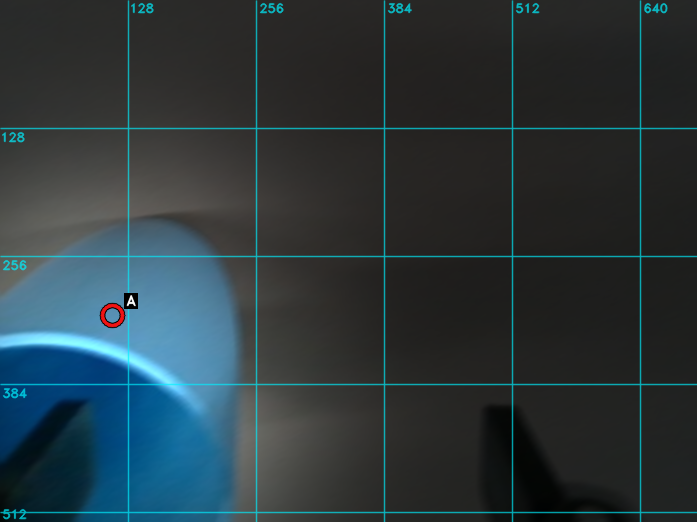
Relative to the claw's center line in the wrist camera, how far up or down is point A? up: 29 mm
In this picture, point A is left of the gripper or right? left
